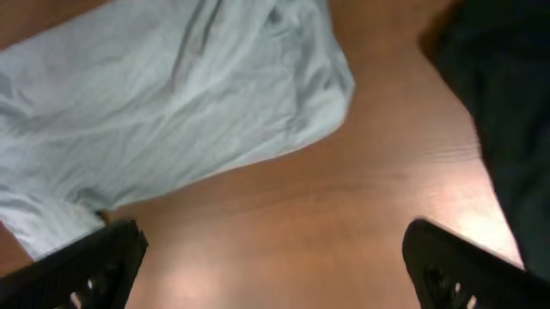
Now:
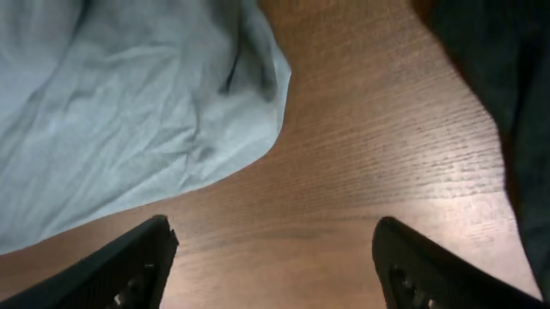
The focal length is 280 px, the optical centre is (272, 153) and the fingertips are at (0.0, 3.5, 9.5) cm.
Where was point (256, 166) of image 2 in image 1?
[328, 138]
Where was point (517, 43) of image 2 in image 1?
[474, 69]
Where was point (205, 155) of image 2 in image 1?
[299, 130]
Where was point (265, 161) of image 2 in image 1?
[334, 135]
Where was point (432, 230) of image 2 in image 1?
[435, 186]
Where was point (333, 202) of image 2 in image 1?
[372, 164]
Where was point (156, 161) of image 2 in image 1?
[266, 134]
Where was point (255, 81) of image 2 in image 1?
[339, 84]
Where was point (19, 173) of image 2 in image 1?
[175, 141]
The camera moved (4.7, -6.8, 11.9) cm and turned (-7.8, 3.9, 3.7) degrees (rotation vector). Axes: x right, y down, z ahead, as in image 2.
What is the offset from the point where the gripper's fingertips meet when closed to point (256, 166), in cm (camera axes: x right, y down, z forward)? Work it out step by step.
Same point in image 1: (328, 138)
Lens distortion: small
Without the rotation = (328, 138) rotated by (7.8, -3.9, -3.7) degrees = (307, 97)
Disparity in y = 97 - 166 = -69 px
Pixels from centre = 97 - 153 = -56 px
Depth = (focal length * move down - pixels from centre * move ahead) / disparity = (280 * (-6.8) - (-56) * 11.9) / (-69) = (-1904 - (-666.4)) / (-69) = -1237.6 / (-69) = 17.9 cm
Right of the camera = (x - centre x) * depth / focal length = (256 - 272) * 17.9 / 280 = -1.0 cm
Down from the camera = (y - centre y) * depth / focal length = (166 - 153) * 17.9 / 280 = 0.8 cm
From the fingertips = (right, down, depth) - fingertips = (-1.0, 0.8, 17.9) - (0.0, 3.5, 9.5) = (-1.0, -2.7, 8.4) cm
Between the fingers? no
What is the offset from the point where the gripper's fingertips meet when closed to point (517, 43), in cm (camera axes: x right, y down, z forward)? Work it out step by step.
Same point in image 1: (474, 69)
Lens distortion: small
Without the rotation = (474, 69) rotated by (7.8, -3.9, -3.7) degrees = (449, 18)
Disparity in x = 449 - 517 = -68 px
Pixels from centre = 449 - 272 = 177 px
Depth = (focal length * move right - pixels from centre * move ahead) / disparity = (280 * 4.7 - 177 * 11.9) / (-68) = (1316 - 2106.3) / (-68) = -790.3 / (-68) = 11.6 cm
Right of the camera ~ 10.3 cm
Down from the camera ~ -4.6 cm
From the fingertips = (right, down, depth) - fingertips = (10.3, -4.6, 11.6) - (0.0, 3.5, 9.5) = (10.3, -8.1, 2.1) cm
Between the fingers? no
